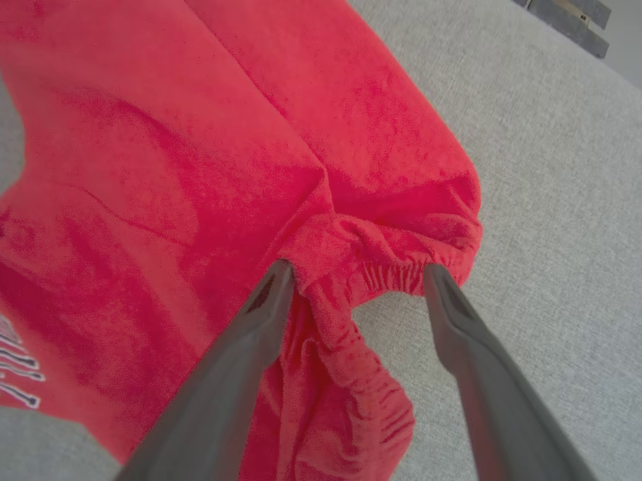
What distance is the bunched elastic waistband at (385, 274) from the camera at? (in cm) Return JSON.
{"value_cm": 12.3}
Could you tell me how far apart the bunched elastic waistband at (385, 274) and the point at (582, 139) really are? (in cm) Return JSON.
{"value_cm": 14.7}
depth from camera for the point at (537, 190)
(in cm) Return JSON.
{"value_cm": 16.5}
